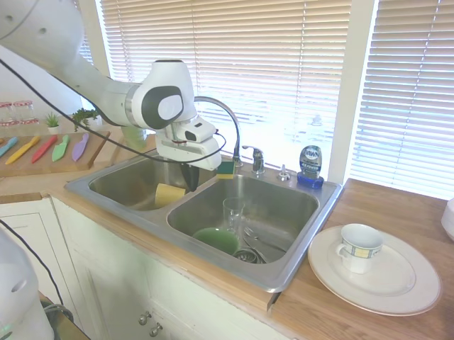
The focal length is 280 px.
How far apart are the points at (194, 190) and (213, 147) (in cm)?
17.2
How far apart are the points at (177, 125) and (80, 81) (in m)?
0.210
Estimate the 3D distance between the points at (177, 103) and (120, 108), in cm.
11.4
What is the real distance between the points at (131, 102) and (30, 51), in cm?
19.3
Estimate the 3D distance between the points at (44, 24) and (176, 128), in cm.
32.8
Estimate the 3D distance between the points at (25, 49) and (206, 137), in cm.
36.2
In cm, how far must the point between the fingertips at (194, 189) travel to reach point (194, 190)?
1.3
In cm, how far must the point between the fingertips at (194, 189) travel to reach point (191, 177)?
5.4
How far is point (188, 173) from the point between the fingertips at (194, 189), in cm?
6.0
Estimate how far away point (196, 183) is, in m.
0.767
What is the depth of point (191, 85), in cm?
62.7
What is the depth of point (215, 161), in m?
0.667
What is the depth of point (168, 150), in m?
0.740
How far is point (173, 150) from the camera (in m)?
0.727
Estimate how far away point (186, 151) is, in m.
0.696
